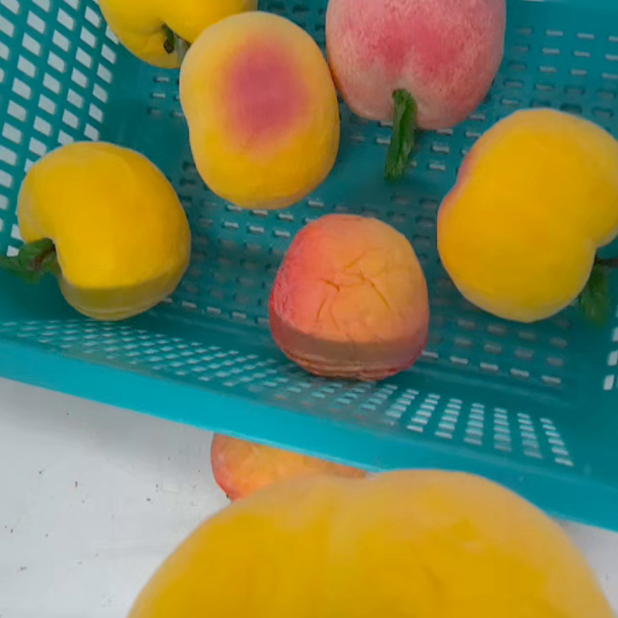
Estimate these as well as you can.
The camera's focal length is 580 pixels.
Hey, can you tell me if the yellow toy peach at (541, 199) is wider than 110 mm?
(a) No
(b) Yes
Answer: a
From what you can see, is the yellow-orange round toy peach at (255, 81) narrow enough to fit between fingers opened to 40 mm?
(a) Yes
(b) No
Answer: b
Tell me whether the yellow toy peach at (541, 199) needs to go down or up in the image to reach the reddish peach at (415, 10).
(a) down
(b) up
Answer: b
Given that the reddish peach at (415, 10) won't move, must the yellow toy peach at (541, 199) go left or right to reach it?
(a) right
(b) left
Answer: b
